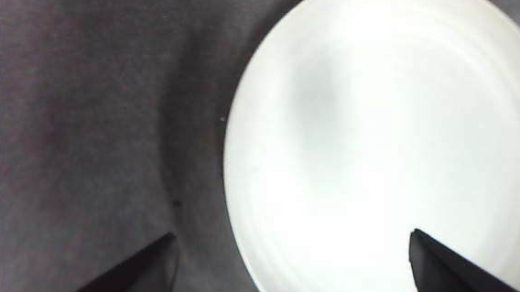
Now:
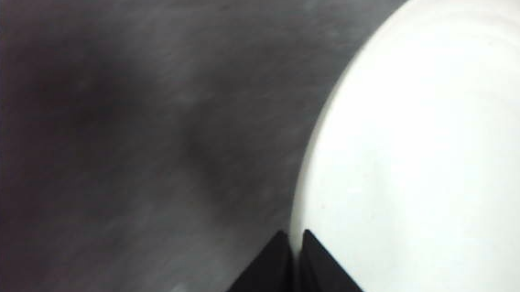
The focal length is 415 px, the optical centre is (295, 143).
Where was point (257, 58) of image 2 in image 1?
out of view
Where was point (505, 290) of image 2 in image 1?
out of view
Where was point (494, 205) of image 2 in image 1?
out of view
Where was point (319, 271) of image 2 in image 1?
on the gripper
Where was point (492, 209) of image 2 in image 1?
out of view
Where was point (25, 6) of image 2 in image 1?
out of view
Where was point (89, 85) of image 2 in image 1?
out of view
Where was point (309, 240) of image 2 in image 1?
on the gripper
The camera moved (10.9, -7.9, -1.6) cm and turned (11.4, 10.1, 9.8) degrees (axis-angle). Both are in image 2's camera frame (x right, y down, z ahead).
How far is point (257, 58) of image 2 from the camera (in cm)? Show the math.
In image 1: out of view, so can't triangulate
Estimated depth ≈ 35.3 cm
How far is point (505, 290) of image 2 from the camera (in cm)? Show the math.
In image 1: out of view, so can't triangulate
Estimated depth ≈ 16.9 cm
